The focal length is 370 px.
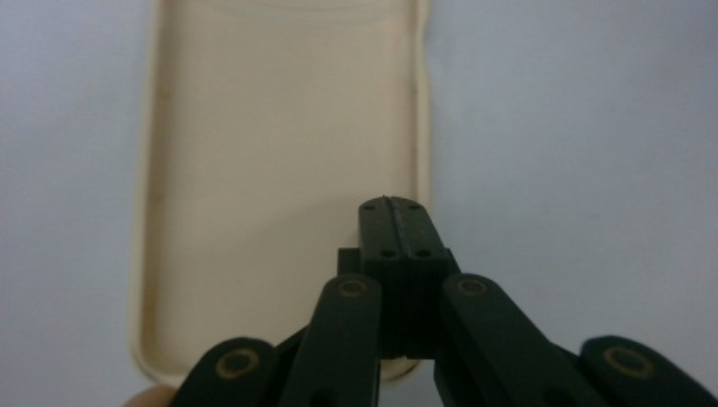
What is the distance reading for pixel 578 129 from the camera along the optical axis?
0.480 feet

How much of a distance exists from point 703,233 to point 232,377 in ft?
0.576

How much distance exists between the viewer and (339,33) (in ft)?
0.522

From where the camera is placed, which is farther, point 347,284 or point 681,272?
point 681,272

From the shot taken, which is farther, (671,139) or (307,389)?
(671,139)

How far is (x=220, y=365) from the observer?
5.4 cm

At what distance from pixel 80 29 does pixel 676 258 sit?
24.2 cm

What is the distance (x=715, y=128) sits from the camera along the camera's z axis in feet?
0.482

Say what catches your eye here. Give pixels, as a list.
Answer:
- beige case (280, 168)

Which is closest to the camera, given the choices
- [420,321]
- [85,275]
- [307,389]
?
[307,389]

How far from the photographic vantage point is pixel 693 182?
14.4 centimetres

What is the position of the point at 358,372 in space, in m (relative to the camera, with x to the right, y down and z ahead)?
(0.000, 0.022, 0.048)

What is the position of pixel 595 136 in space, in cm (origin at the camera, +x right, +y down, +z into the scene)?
(9.5, -2.7, 14.6)

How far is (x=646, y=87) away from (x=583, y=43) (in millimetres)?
31

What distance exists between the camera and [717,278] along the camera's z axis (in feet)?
0.452

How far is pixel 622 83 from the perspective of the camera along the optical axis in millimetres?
148

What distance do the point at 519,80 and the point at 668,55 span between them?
0.064 meters

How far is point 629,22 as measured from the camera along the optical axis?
15.0 cm
